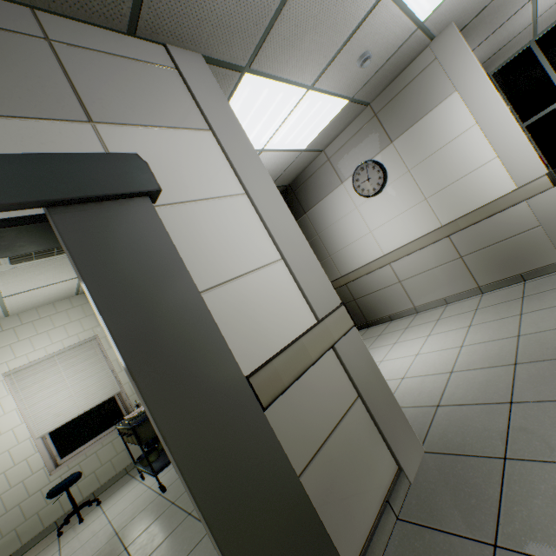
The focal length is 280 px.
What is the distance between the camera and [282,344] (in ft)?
5.14

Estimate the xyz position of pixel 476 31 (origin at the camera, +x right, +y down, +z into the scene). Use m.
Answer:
(2.76, -3.43, 3.87)

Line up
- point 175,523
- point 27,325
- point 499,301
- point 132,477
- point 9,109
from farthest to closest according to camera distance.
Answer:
1. point 27,325
2. point 132,477
3. point 499,301
4. point 175,523
5. point 9,109

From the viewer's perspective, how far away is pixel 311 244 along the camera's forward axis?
5.80 metres

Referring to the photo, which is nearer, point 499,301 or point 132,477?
point 499,301

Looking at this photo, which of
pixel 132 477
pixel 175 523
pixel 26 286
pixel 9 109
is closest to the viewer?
pixel 9 109

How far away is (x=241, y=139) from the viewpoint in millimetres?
2006

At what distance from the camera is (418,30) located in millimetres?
3186

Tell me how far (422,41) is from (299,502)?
188 inches

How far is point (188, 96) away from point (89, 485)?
19.0 feet

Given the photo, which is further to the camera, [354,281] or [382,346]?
[354,281]

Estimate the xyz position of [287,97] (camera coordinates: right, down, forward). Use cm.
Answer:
(11, -201, 310)

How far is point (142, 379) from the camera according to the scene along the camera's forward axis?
1028mm

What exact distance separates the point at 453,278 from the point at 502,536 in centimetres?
365

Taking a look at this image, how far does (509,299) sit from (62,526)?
21.7ft

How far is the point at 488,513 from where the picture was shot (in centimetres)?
134

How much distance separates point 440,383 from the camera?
2537 mm

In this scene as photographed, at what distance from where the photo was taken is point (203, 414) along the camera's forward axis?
1.11 m

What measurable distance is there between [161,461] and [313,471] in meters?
3.14

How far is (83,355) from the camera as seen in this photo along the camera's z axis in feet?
16.5

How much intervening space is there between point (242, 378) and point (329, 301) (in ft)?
2.86

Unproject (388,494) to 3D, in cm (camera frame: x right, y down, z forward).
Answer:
(64, 125, 161)

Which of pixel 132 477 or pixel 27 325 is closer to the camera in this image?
pixel 132 477
